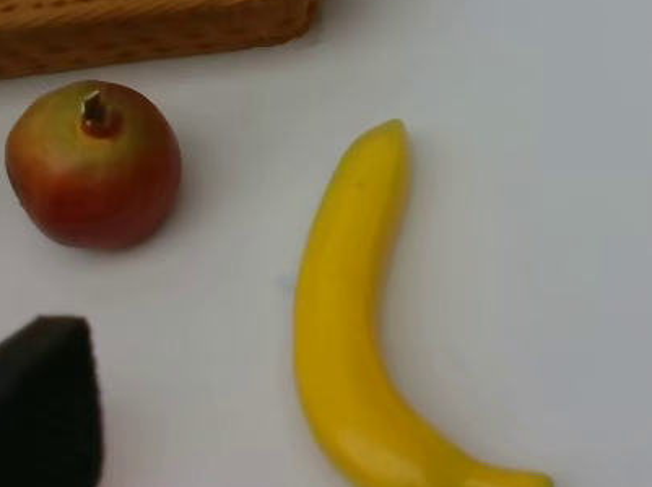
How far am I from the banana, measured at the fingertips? 27.6 cm
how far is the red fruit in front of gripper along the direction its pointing 27.3 cm
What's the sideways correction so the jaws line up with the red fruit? left 14.7 cm
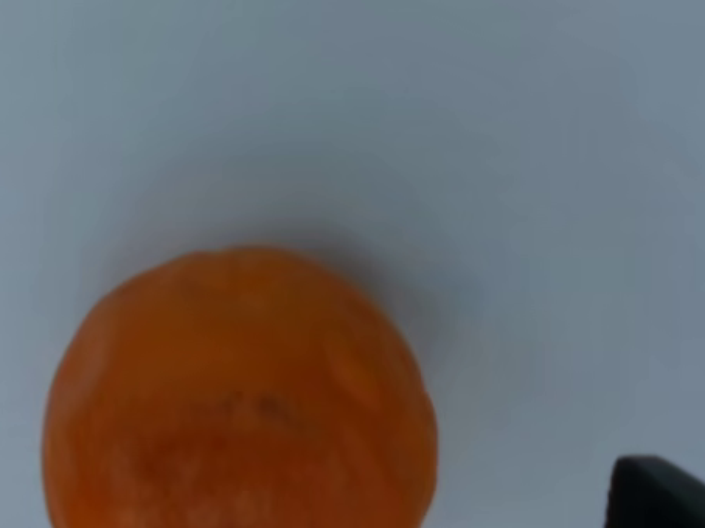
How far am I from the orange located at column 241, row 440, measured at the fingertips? 3.7 cm
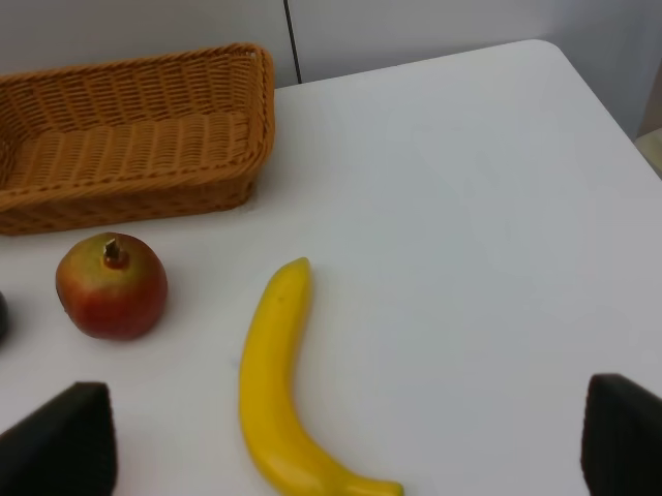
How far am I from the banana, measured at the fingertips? 28.1 cm
